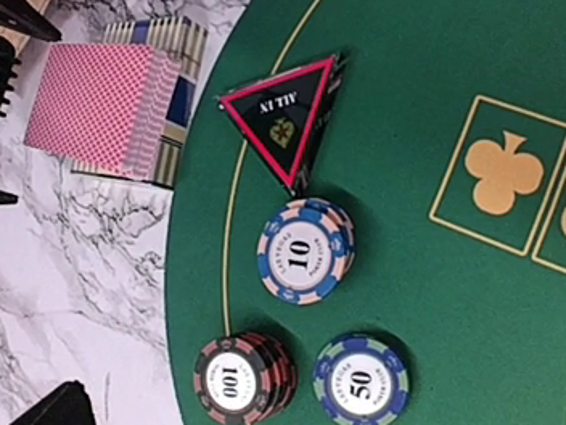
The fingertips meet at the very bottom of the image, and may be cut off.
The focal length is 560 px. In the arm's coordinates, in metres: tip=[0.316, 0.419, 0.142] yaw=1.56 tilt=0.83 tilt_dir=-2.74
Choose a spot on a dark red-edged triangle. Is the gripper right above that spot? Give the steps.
Dark red-edged triangle: pixel (282, 111)
Where the gripper would land: (458, 352)
Error right in the image ≈ -0.072 m
Error up in the image ≈ 0.106 m
Image right, in the arm's axes = (cos(yaw), sin(yaw)) = (cos(1.56), sin(1.56)) = (0.011, 1.000)
Image up, in the arm's axes = (-sin(yaw), cos(yaw)) = (-1.000, 0.011)
Move = error right · image right + error up · image up = -0.072 · (0.011, 1.000) + 0.106 · (-1.000, 0.011) = (-0.107, -0.071) m
New position = tip + move = (0.316, 0.419) + (-0.107, -0.071) = (0.209, 0.348) m
Distance to move = √((-0.107)² + (-0.071)²) = 0.128 m
Lined up (within 0.02 m)? 0.128 ≥ 0.02, so no
